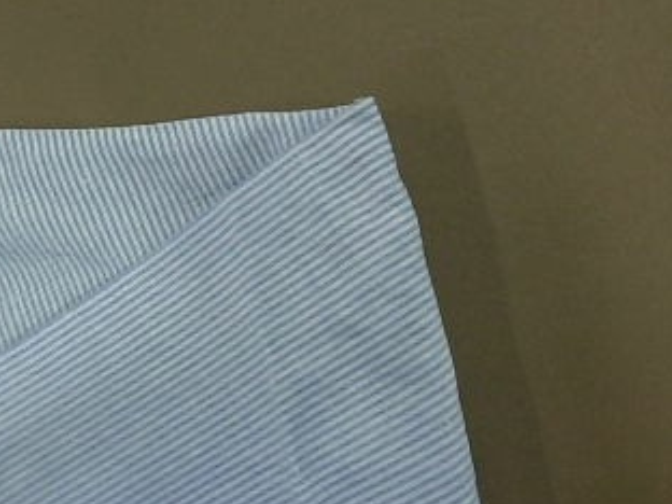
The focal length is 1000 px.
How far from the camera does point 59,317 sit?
0.30 meters

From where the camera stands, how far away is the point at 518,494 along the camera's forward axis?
10.84 inches

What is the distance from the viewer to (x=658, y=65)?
0.26 m

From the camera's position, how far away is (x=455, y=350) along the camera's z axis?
27.6 cm

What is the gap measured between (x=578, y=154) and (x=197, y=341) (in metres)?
0.12

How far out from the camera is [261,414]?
11.24 inches

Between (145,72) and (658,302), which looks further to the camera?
(145,72)

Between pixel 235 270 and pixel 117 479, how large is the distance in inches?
2.88

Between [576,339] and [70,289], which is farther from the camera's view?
[70,289]

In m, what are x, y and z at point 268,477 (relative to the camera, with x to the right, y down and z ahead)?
(-0.020, 0.064, 0.287)

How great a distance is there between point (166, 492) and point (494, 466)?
0.09 metres

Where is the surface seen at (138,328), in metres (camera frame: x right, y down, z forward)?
(-0.058, 0.023, 0.293)

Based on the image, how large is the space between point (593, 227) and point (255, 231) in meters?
0.09

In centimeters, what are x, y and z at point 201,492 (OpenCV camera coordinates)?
(-3.9, 6.9, 29.2)

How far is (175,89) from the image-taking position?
285 millimetres

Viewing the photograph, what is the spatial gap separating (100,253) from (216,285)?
0.122 ft

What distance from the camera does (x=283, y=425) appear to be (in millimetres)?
284

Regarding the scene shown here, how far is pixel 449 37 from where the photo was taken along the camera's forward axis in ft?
0.88

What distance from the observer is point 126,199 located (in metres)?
0.29

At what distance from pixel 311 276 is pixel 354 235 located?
1.7 centimetres

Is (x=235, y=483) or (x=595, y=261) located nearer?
(x=595, y=261)
